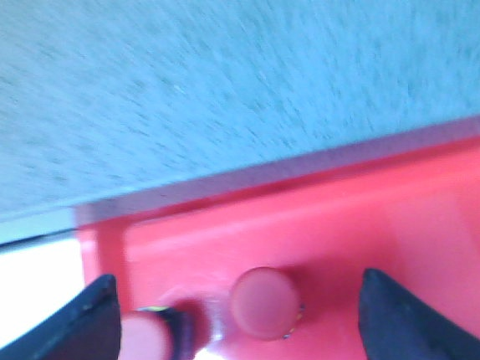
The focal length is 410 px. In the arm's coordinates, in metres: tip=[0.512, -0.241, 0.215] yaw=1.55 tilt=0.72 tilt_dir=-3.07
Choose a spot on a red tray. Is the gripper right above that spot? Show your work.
Red tray: pixel (408, 227)
Where the gripper would land: (265, 323)
Offset right in the picture ~ 0.103 m
Offset up in the picture ~ 0.067 m
Picture right, in the arm's axes = (cos(yaw), sin(yaw)) = (cos(1.55), sin(1.55)) = (0.021, 1.000)
Picture up, in the arm's axes = (-sin(yaw), cos(yaw)) = (-1.000, 0.021)
Move = offset right * picture right + offset up * picture up = 0.103 * (0.021, 1.000) + 0.067 * (-1.000, 0.021) = (-0.065, 0.104) m
New position = tip + move = (0.512, -0.241) + (-0.065, 0.104) = (0.447, -0.137) m
Distance to move = sqrt((-0.065)**2 + 0.104**2) = 0.123 m
Lined up (within 0.02 m)? 0.123 >= 0.02, so no
